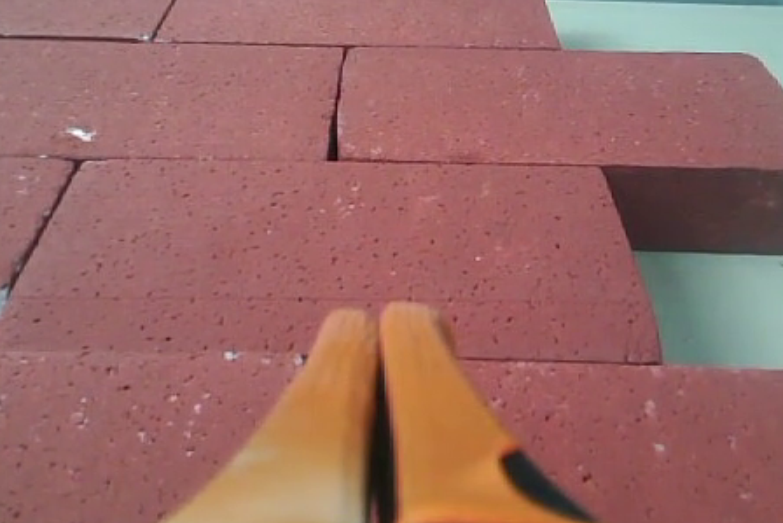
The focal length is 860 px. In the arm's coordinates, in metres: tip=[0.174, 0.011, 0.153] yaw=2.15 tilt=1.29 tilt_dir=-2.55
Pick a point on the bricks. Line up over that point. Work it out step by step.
Bricks: at (336, 240)
Going straight down, the gripper lands: below the picture
Gap right in the picture ≈ -0.020 m
Gap up in the picture ≈ 0.180 m
Picture right, in the arm's axes = (cos(yaw), sin(yaw)) = (cos(2.15), sin(2.15)) = (-0.547, 0.837)
Picture up, in the arm's axes = (-sin(yaw), cos(yaw)) = (-0.837, -0.547)
Move = gap right * picture right + gap up * picture up = -0.020 * (-0.547, 0.837) + 0.180 * (-0.837, -0.547) = (-0.140, -0.115) m
Target = tip + move = (0.174, 0.011) + (-0.140, -0.115) = (0.034, -0.104) m
Length of the move = sqrt((-0.140)^2 + (-0.115)^2) = 0.181 m
Lined up before moving (within 0.02 m)? 0.181 >= 0.02, so no
